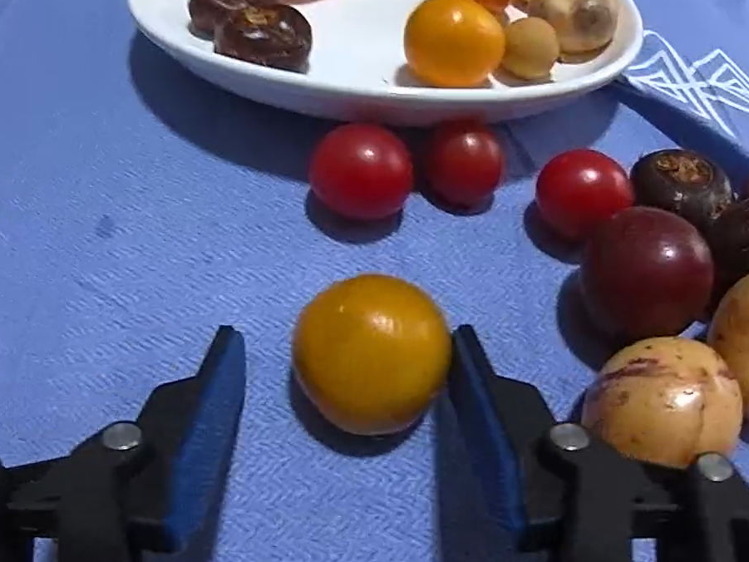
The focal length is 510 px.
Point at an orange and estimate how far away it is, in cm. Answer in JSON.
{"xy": [372, 347], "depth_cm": 10.2}
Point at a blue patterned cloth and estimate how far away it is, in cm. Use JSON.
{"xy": [7, 223], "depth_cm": 16.4}
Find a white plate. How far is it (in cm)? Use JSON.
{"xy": [348, 46], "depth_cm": 22.3}
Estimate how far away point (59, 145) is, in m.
0.19
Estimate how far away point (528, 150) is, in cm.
18.9
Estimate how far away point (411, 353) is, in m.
0.10
